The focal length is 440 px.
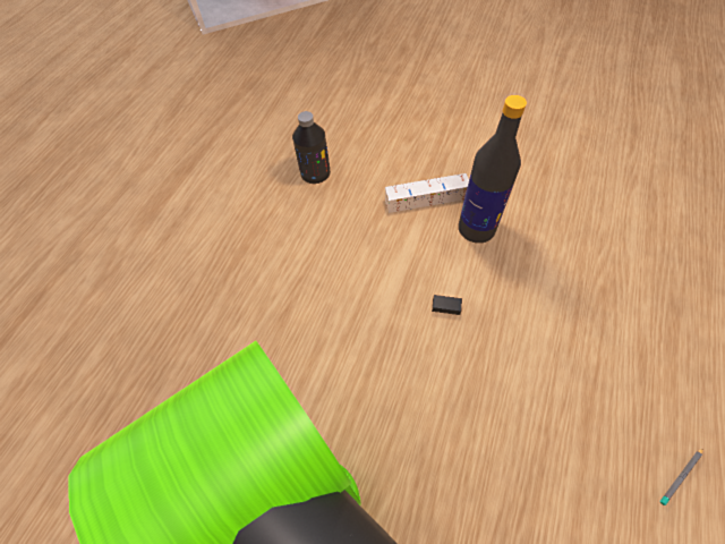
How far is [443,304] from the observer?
2.579 feet

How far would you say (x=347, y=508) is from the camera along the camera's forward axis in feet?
0.684

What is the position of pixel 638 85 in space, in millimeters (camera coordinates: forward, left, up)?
(1096, -687, 464)

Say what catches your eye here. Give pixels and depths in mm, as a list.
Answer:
- box [426,193]: 889 mm
- bottle [493,176]: 712 mm
- block [446,305]: 785 mm

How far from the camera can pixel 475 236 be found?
0.854m

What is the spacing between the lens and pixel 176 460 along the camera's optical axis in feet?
0.610

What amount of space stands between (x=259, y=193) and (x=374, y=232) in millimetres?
272

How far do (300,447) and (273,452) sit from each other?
0.039 ft

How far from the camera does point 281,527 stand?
188 mm

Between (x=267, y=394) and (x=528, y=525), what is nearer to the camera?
(x=267, y=394)

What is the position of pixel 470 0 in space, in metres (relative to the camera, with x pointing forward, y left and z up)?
(1.323, -0.325, 0.816)

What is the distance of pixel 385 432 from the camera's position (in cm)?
69.3

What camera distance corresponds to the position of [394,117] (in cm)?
106.9

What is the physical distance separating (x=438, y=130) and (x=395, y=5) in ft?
1.827

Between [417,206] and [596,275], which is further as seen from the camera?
[417,206]

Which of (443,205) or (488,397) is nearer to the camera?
(488,397)

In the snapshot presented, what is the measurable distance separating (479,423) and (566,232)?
0.427 m

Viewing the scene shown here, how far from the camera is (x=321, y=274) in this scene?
846 mm
